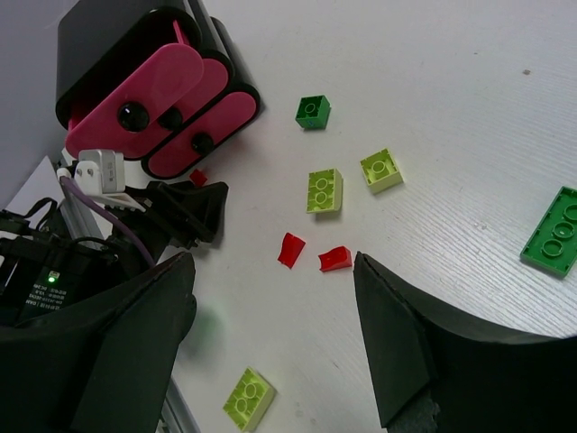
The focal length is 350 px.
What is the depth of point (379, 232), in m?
0.346
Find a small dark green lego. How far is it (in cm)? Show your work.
Pixel: (313, 112)
Endpoints: (297, 112), (329, 112)
Size in the image = 329 − 297 = 32 px
Actual size ≈ 3.8 cm
Distance from the camera = focal length × actual size / size in the image = 350 × 3.8 / 32 = 41.6 cm
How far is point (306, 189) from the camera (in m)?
0.407
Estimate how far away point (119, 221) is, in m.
0.353
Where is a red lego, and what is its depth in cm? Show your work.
Pixel: (293, 245)
Endpoints: (283, 263), (296, 237)
Size in the image = √((296 − 283)² + (263 − 237)²) = 29 px
Actual size ≈ 3.3 cm
Distance from the camera = focal length × actual size / size in the image = 350 × 3.3 / 29 = 39.8 cm
